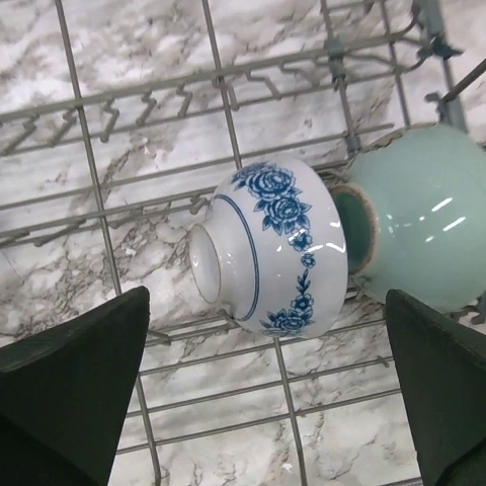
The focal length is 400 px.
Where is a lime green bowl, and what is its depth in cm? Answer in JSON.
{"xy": [421, 203], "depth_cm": 20.2}
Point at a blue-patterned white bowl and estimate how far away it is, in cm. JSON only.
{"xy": [268, 248], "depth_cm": 20.2}
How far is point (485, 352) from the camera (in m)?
0.086
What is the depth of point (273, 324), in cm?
22.0
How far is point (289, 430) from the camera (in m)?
0.332
